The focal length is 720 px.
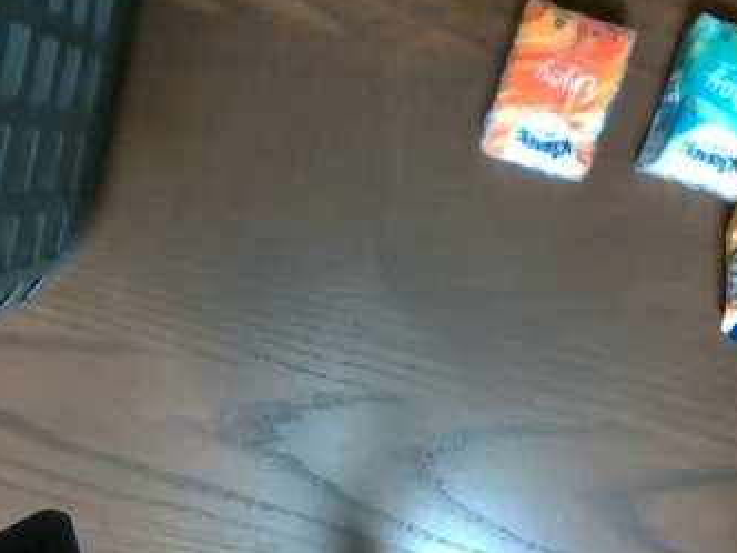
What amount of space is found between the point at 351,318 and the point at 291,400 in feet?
0.183

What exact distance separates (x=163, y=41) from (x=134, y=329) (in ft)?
0.498

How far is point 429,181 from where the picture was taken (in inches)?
14.62

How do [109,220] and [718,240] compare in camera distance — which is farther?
[109,220]

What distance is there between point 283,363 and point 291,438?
4.2cm

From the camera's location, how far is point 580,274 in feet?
1.203

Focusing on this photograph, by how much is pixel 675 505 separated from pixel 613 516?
0.034m

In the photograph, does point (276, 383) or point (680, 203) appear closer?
point (680, 203)

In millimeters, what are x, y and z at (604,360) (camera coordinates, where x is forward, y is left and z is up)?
(369, -124, -44)

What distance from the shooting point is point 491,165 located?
367 mm

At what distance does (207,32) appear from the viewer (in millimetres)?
377

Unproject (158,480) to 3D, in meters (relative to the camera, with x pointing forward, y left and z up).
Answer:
(0.405, 0.116, -0.114)

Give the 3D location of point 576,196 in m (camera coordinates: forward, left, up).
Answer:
(0.363, -0.106, 0.041)

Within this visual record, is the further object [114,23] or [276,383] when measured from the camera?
[276,383]

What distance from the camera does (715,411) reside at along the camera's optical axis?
0.365 meters

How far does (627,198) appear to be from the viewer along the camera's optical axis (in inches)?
14.18

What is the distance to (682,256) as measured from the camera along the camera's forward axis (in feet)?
1.180

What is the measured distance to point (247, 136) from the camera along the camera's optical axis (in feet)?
1.247

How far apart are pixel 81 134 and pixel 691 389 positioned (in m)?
0.327

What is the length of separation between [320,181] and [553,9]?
0.140m

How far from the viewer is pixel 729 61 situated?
0.318 metres
